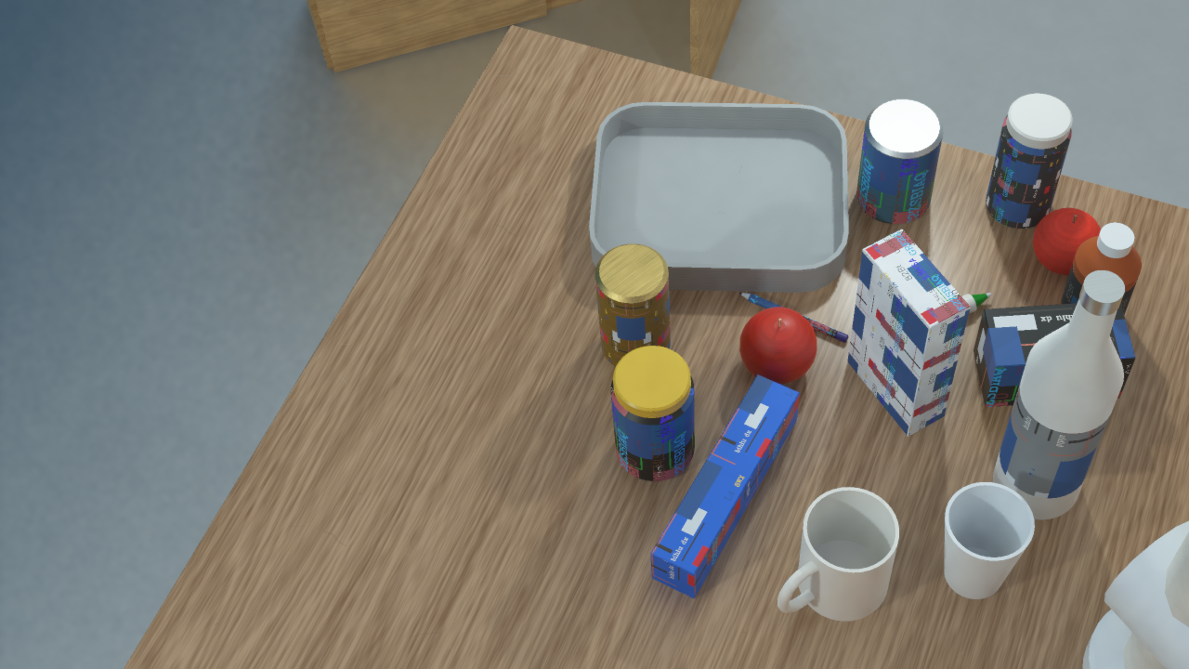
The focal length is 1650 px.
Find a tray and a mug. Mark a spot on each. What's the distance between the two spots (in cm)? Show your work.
Tray: at (725, 193), depth ≈ 167.7 cm
Mug: at (845, 544), depth ≈ 145.2 cm
Offset in the image plane ≈ 33.8 cm
Depth offset = 167.7 - 145.2 = 22.5 cm
Distance = sqrt(offset in the image plane^2 + depth offset^2) = sqrt(33.8^2 + 22.5^2) = 40.6 cm
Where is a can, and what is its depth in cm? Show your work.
Location: (632, 300)
Edges: (598, 307), (669, 301)
Span in pixels = sqrt((669 - 598)^2 + (307 - 301)^2) = 71 px
Physical span ≈ 6.3 cm
Depth = focal length * physical span / span in pixels = 1650 * 6.3 / 71 = 146.4 cm
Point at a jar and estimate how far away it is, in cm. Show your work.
Location: (653, 413)
Edges: (613, 416), (694, 410)
Span in pixels = sqrt((694 - 613)^2 + (416 - 410)^2) = 81 px
Physical span ≈ 6.9 cm
Depth = focal length * physical span / span in pixels = 1650 * 6.9 / 81 = 140.6 cm
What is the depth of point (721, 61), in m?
2.879
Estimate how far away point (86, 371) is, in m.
2.588
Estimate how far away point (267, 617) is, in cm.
144.6
